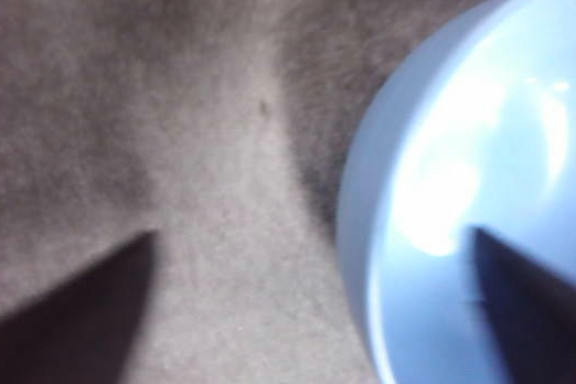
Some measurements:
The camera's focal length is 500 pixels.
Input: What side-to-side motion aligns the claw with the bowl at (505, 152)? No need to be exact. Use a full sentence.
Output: To line the gripper up with the bowl at (505, 152), it needs to move 0.07 m to the right.
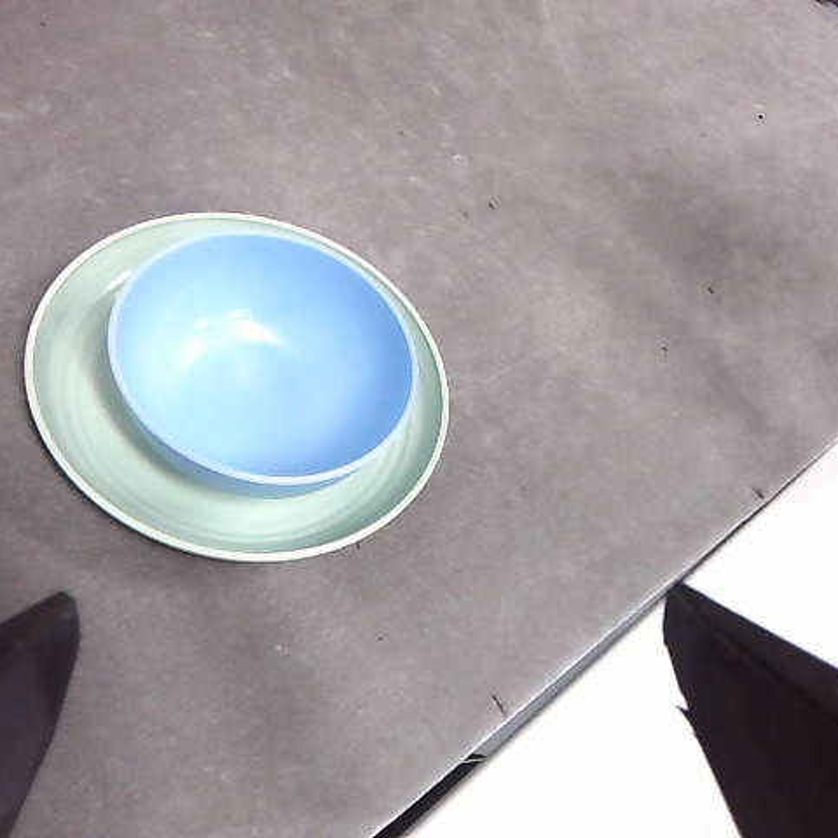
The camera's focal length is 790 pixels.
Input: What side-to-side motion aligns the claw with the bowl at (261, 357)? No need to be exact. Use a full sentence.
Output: To line the gripper up with the bowl at (261, 357), it needs to move 0.06 m to the left.
